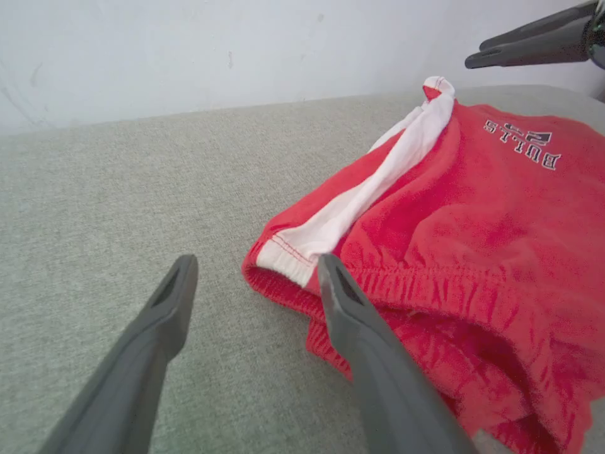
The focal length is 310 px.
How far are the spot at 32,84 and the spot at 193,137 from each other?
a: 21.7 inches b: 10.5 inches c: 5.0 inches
b
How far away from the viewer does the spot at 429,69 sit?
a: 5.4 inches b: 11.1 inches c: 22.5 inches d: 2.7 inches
c
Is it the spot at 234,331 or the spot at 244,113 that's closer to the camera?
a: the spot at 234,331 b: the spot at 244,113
a
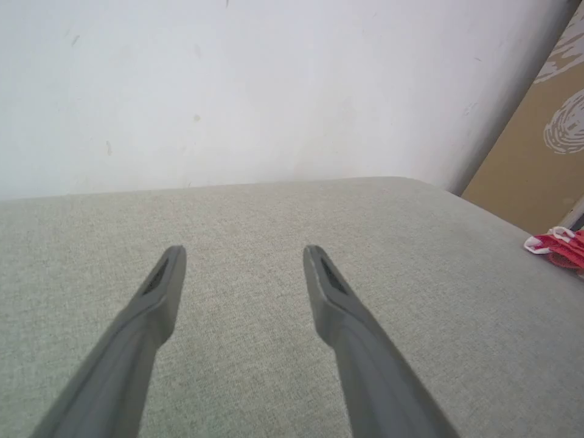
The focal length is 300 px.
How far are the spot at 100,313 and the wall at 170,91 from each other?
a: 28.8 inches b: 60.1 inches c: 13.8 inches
c
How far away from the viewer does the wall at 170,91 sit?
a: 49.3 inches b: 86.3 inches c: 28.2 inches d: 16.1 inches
d
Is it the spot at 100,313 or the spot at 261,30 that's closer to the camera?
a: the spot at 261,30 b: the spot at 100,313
b
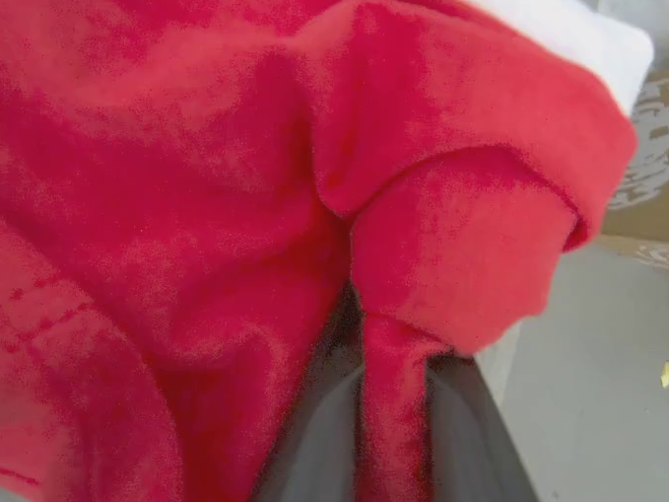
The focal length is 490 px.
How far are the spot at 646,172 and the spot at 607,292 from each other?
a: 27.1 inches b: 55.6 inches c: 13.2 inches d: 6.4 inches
c
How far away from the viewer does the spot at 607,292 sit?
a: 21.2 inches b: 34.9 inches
b
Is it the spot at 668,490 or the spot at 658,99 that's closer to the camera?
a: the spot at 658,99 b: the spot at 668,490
a
